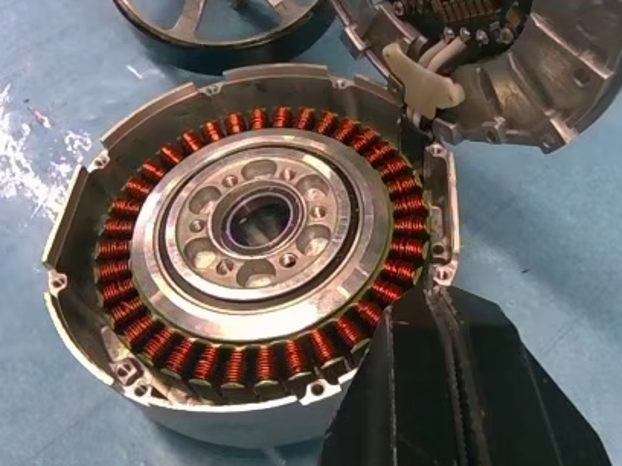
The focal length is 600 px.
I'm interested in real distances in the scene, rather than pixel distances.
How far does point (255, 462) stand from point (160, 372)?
33 mm

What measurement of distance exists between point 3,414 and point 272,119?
4.08 inches

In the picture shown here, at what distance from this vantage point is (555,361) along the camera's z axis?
14.3 cm

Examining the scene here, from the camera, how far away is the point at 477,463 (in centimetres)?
6.0

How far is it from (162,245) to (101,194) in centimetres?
2.6

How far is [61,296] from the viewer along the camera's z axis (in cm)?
13.8

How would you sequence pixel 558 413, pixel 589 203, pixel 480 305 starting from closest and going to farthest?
1. pixel 558 413
2. pixel 480 305
3. pixel 589 203

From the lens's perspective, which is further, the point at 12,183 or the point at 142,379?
the point at 12,183

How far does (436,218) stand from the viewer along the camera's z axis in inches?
5.54

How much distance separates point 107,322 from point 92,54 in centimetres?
13.4

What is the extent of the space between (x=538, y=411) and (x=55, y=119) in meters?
0.201

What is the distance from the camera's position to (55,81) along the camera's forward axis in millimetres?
231

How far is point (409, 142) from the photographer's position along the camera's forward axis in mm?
155

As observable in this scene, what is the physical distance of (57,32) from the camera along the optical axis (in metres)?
0.247

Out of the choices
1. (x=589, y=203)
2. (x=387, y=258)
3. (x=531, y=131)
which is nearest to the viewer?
(x=531, y=131)

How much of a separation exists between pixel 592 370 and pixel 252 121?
0.108 metres

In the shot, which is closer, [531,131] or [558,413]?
[558,413]

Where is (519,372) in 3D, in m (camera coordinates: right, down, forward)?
(0.025, 0.017, 0.071)

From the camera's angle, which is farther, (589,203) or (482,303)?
(589,203)

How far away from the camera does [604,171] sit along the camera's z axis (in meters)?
0.170

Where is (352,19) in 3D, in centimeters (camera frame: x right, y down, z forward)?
(1.1, -5.3, 15.1)

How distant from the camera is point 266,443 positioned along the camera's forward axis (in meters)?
0.131

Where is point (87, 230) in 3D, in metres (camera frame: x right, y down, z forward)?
(-0.054, 0.000, 0.154)
